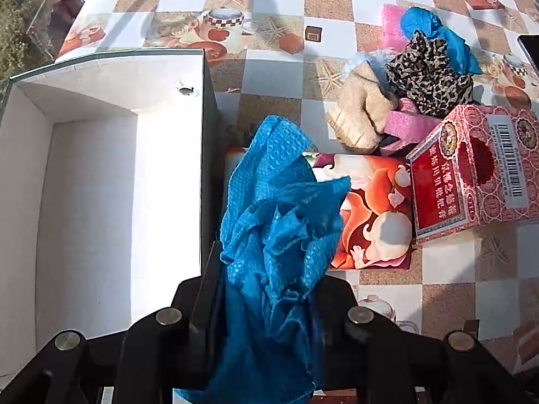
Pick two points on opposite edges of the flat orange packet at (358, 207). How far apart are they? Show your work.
Actual size ≈ 8.8 cm
Opposite edges: (358, 154), (360, 269)
Size in pixels = √((360 - 358)² + (269 - 154)²) = 115 px
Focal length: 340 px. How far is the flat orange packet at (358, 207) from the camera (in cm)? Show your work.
Distance = focal length · actual size / size in pixels = 340 · 8.8 / 115 = 26.0 cm
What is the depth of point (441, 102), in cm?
28.0
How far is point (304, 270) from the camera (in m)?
0.085
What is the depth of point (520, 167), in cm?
16.2
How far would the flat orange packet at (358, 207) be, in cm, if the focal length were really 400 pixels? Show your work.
Distance = focal length · actual size / size in pixels = 400 · 8.8 / 115 = 30.6 cm
